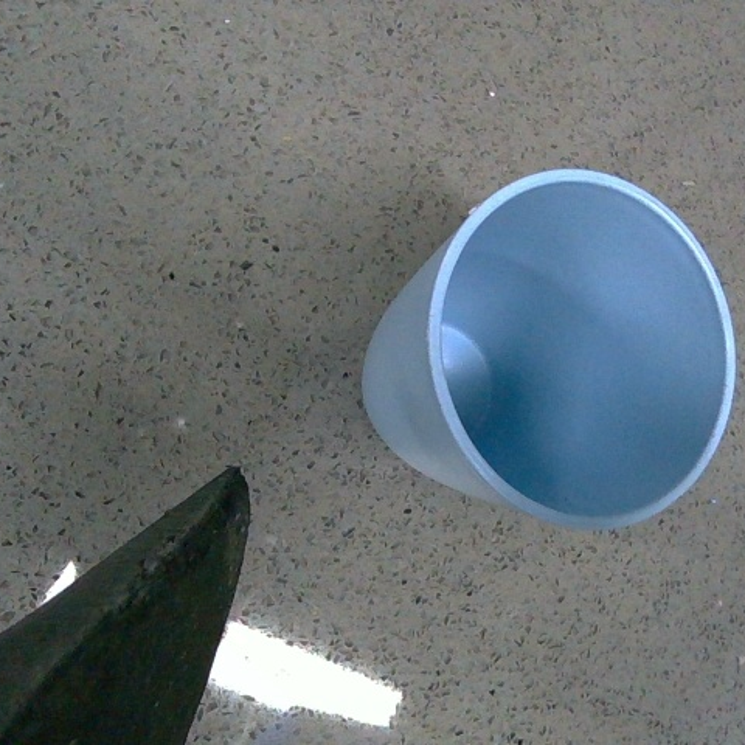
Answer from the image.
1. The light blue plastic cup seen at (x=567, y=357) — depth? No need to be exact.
198 mm
